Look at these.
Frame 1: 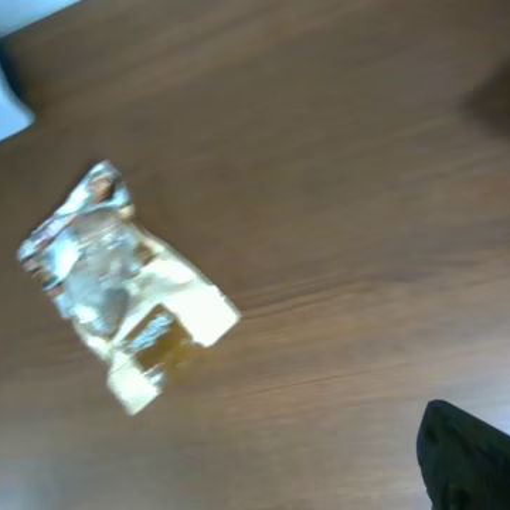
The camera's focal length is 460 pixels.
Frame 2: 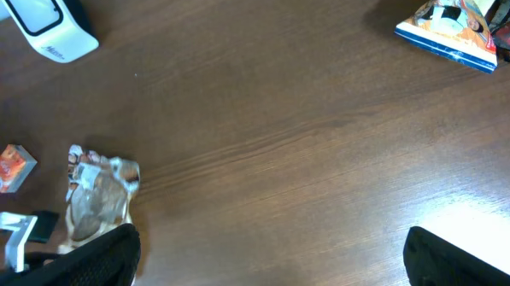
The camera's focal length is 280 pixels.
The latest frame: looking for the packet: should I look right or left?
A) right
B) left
A)
